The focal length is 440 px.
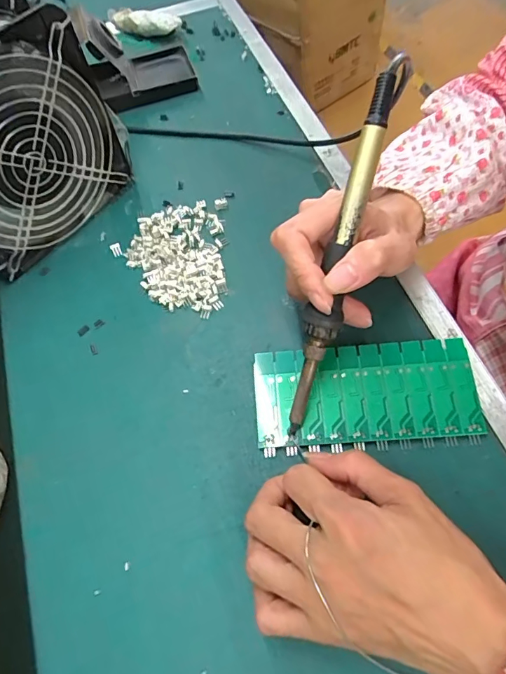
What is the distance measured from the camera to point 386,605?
0.638ft

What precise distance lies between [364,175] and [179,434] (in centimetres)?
19.5

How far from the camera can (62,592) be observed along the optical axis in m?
0.25

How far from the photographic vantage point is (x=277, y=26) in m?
1.39

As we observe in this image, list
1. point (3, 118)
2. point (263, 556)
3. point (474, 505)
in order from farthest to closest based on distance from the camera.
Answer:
1. point (3, 118)
2. point (474, 505)
3. point (263, 556)

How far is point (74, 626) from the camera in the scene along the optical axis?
244mm

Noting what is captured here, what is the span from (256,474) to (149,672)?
0.12 meters

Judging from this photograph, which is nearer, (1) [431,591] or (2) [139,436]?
(1) [431,591]

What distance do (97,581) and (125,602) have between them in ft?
0.07

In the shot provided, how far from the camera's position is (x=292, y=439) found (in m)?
0.28

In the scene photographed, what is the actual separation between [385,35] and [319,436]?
83.68 inches

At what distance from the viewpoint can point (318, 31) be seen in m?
1.36

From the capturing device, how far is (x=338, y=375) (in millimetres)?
291

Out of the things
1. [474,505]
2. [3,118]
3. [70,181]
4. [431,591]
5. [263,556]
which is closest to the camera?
[431,591]

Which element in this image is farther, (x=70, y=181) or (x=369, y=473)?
(x=70, y=181)

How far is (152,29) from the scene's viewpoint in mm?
514

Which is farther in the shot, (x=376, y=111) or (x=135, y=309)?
(x=135, y=309)

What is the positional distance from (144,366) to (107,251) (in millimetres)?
114

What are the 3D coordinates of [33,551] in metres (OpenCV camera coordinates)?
(-0.130, 0.128, 0.263)

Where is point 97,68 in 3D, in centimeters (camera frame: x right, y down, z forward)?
(-17.0, -29.5, 48.5)

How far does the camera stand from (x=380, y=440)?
27.4cm

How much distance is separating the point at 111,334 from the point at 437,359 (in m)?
0.23

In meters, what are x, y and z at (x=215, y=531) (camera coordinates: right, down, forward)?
(-0.022, 0.116, 0.263)
